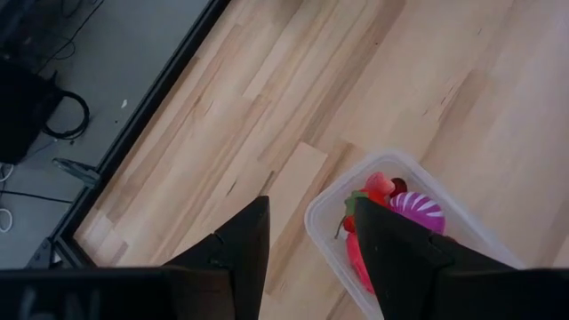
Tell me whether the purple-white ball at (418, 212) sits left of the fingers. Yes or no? no
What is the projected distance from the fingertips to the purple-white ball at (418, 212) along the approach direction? around 13.1 cm
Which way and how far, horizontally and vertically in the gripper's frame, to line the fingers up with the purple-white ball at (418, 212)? 10.8 cm right, then 7.4 cm down
